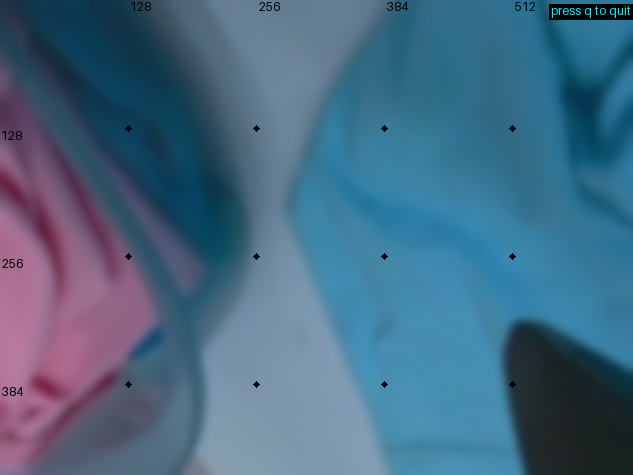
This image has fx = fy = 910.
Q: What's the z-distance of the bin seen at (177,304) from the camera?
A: The camera sees the bin seen at (177,304) at a depth of 22.5 cm.
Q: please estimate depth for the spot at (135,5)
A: The range from the camera to the spot at (135,5) is 27.8 cm.
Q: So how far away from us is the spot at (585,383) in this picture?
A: In this image, the depth of the spot at (585,383) is roughly 11.8 cm.
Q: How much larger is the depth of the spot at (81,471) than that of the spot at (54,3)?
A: With the spot at (54,3) set to zero depth, the spot at (81,471) sits at 6.1 cm.
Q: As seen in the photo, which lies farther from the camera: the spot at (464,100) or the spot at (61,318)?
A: Out of the spot at (464,100) and the spot at (61,318), the one further from the camera is the spot at (61,318).
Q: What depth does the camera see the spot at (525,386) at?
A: In camera coordinates, the spot at (525,386) has a depth of 14.3 cm.
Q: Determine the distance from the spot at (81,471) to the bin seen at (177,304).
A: In the real scene, the spot at (81,471) and the bin seen at (177,304) are separated by 10.9 cm, point to point.
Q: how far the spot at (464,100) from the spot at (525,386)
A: Taking depth into account, the spot at (464,100) and the spot at (525,386) are 9.9 cm apart.
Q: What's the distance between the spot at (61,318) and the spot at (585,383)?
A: A string stretched from the spot at (61,318) to the spot at (585,383) would measure 20.4 cm.
